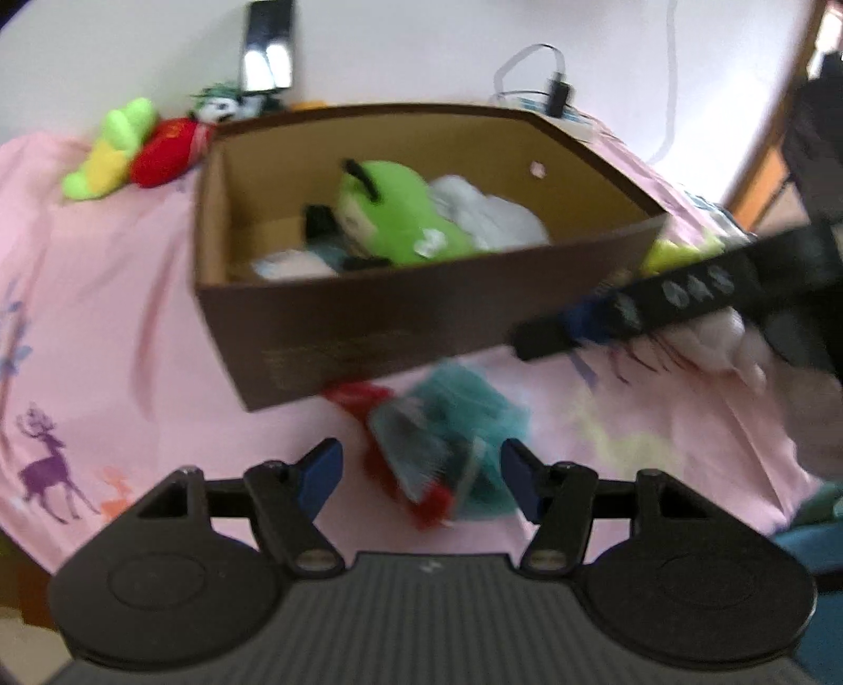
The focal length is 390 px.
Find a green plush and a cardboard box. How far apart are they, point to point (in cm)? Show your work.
Green plush: at (388, 215), depth ~ 26.4 cm
Cardboard box: at (288, 341), depth ~ 18.3 cm
Difference in the image plane ~ 9.8 cm
Depth difference = 26.4 - 18.3 = 8.1 cm
Total distance = sqrt(difference in the image plane**2 + depth difference**2) = sqrt(9.8**2 + 8.1**2) = 12.7 cm
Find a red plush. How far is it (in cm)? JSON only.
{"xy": [177, 144], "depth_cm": 36.5}
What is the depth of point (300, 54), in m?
0.456
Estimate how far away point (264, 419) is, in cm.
22.6
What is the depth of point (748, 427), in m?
0.278
